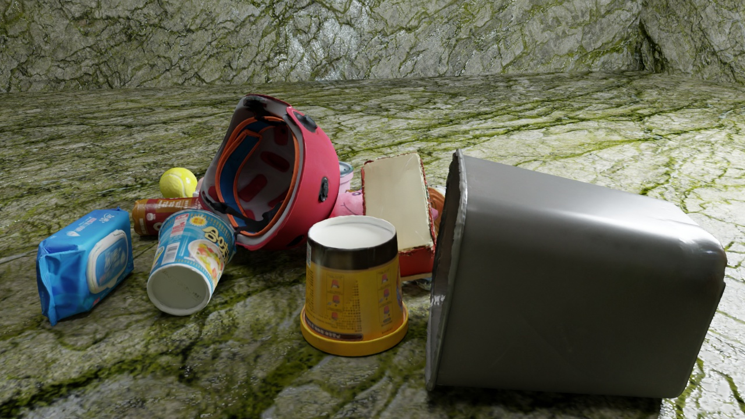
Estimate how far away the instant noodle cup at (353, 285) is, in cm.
57.0
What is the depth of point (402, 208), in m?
0.644
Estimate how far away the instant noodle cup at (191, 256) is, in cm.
64.2
